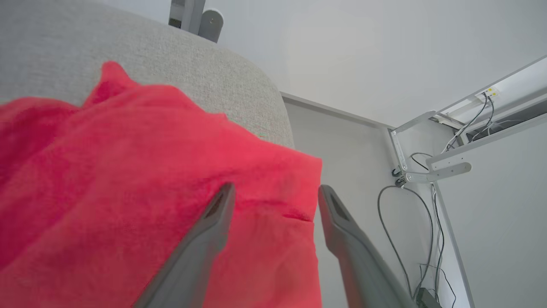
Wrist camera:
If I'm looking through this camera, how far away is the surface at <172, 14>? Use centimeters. 38.6 cm
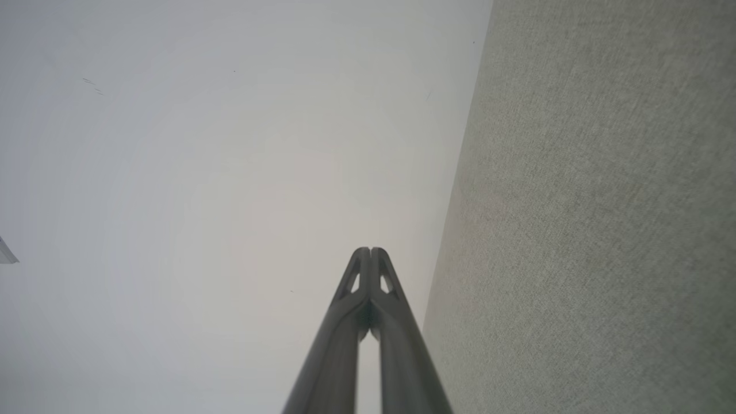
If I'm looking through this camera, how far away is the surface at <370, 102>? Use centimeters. 51.2 cm
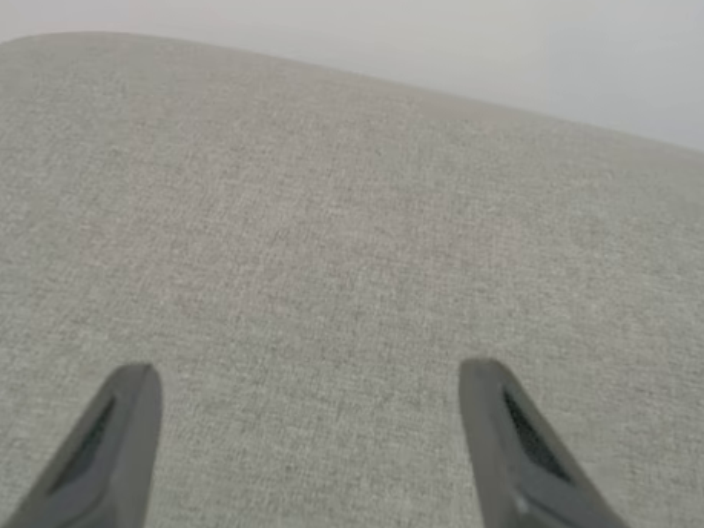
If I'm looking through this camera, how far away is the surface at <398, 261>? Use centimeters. 26.9 cm
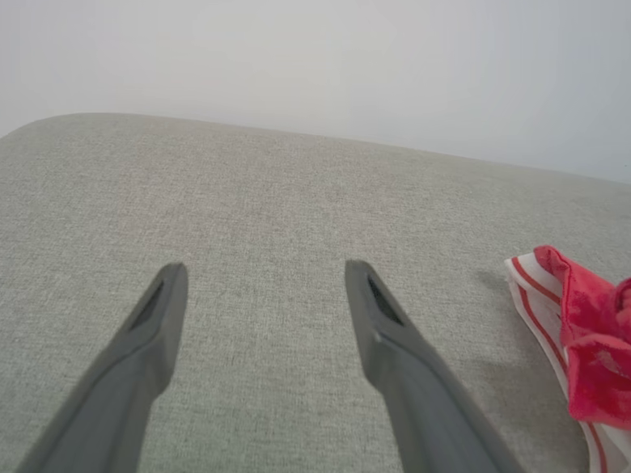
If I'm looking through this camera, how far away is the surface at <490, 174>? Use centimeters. 35.0 cm
